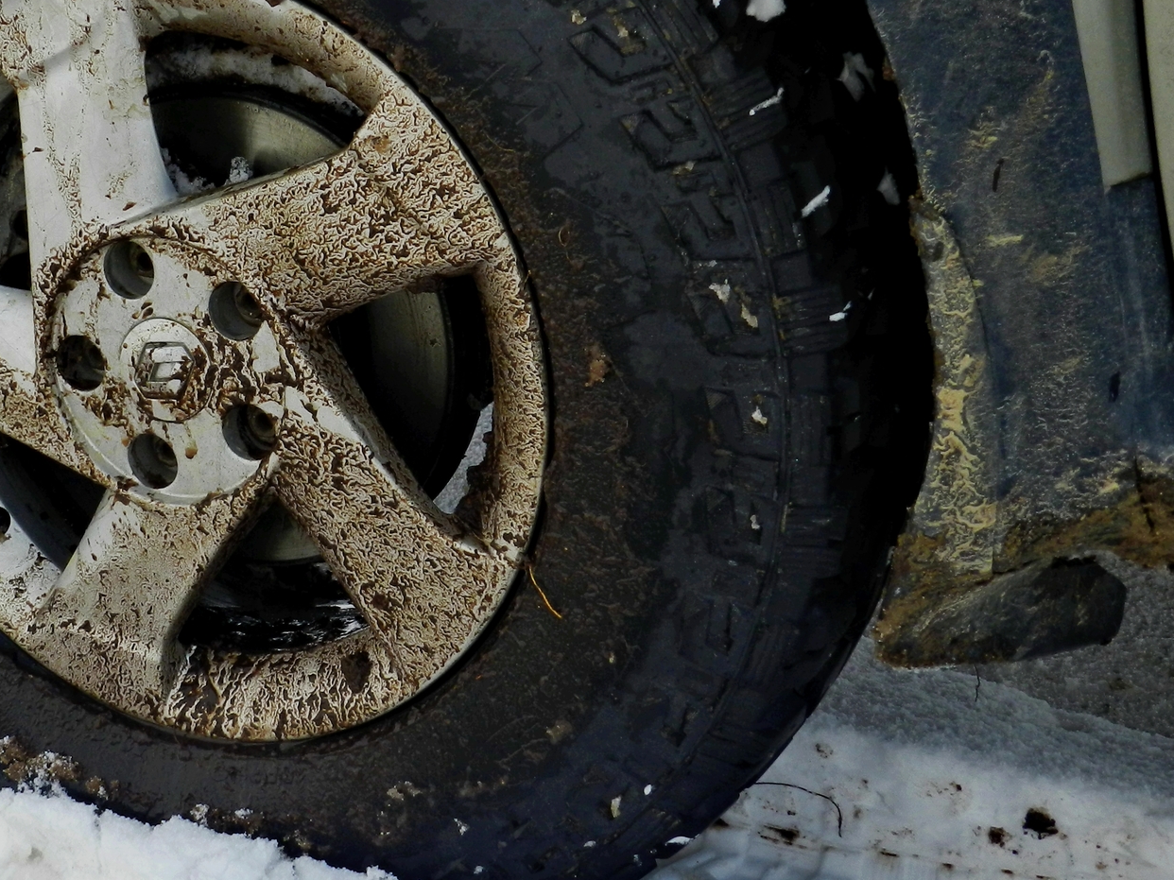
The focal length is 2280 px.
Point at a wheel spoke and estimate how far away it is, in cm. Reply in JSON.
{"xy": [351, 221], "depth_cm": 119.1}
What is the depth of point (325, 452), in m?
1.23
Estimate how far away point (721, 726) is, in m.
1.17
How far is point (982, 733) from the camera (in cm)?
141.6
